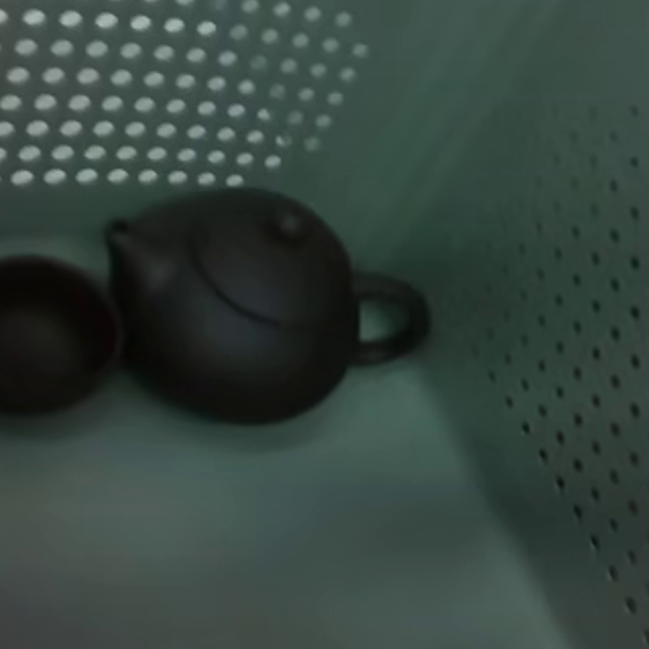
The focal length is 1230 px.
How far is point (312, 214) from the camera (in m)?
0.38
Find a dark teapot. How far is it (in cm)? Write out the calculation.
Position in the image: (239, 291)
Edges: (242, 189), (297, 412)
Span in the image = √((297 - 242)² + (412 - 189)²) = 230 px
Actual span ≈ 7.0 cm
Distance = focal length × actual span / span in the image = 1230 × 7.0 / 230 = 37.4 cm
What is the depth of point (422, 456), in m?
0.40
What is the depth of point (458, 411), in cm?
40.7
